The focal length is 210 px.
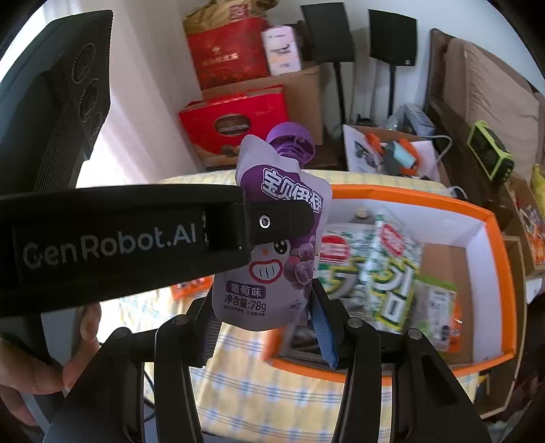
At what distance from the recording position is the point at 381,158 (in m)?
0.57

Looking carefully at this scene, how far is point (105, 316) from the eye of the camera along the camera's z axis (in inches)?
10.05

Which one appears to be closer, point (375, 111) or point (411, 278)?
point (411, 278)

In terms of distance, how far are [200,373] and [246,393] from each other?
57mm

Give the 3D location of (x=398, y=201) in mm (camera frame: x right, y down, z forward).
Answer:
(146, -28, 200)

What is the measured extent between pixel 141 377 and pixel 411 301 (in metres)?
0.22

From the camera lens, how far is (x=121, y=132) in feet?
1.07

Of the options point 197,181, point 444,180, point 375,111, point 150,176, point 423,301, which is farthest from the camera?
point 375,111

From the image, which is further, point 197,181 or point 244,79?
point 244,79

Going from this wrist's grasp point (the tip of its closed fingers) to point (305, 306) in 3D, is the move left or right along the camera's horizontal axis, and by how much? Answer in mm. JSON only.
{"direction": "right", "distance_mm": 18}

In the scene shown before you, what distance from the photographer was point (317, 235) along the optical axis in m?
0.11

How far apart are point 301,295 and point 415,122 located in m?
0.91

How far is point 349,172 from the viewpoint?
32.0cm

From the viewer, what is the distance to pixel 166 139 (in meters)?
0.46

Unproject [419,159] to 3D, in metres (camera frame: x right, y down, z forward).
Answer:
(0.492, -0.215, 0.522)

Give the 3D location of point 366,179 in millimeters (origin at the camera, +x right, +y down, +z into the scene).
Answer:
(160, -76, 306)

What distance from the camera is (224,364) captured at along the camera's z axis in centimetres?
19.1

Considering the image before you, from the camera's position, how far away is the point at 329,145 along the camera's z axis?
2.185 ft

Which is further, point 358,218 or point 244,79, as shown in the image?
point 244,79

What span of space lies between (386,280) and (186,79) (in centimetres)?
72.2

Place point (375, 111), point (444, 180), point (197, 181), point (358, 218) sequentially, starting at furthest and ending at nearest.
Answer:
point (375, 111)
point (444, 180)
point (197, 181)
point (358, 218)

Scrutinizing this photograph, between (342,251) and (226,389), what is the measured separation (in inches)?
7.56

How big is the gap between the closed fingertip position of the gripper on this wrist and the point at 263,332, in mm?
112

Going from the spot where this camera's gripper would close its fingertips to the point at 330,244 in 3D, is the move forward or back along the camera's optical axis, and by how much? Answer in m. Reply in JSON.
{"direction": "forward", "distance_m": 0.077}

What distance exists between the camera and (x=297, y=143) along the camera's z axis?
0.12 m

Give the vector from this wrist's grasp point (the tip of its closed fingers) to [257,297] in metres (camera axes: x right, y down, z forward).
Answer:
(-0.006, -0.005, -0.039)

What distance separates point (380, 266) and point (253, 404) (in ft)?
0.61
